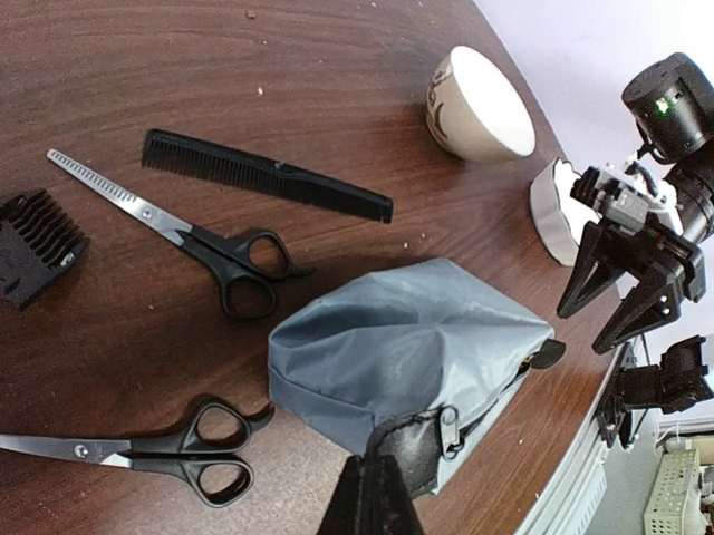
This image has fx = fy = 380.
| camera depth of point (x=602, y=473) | 0.386 metres |
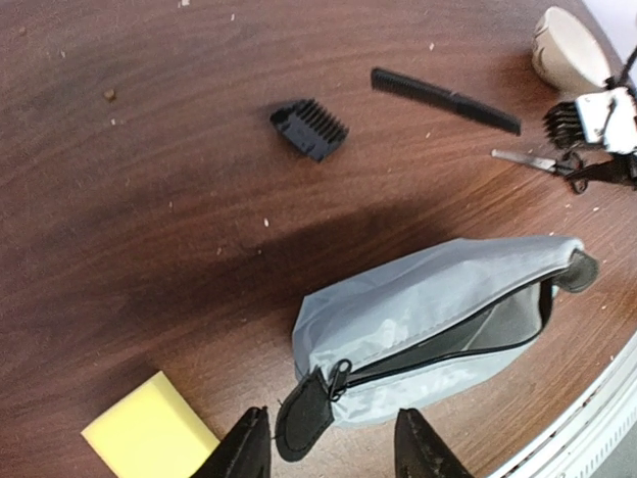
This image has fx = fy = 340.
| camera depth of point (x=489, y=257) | 0.170 metres |
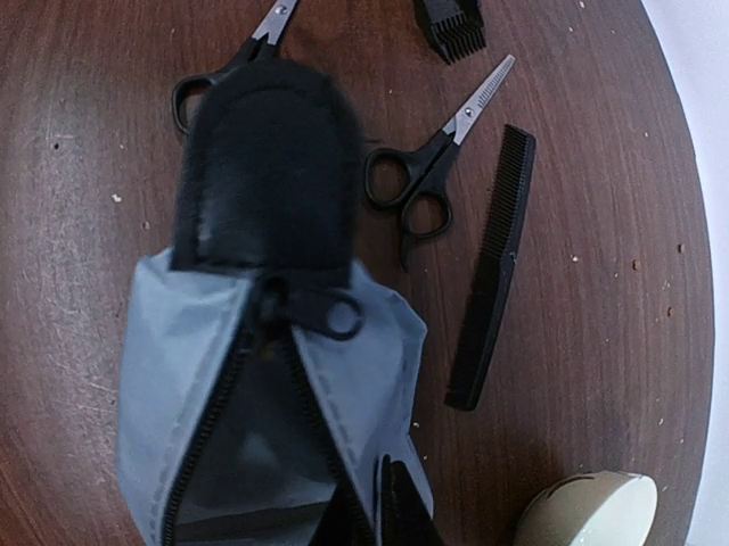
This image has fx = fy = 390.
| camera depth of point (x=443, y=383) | 0.197 metres |
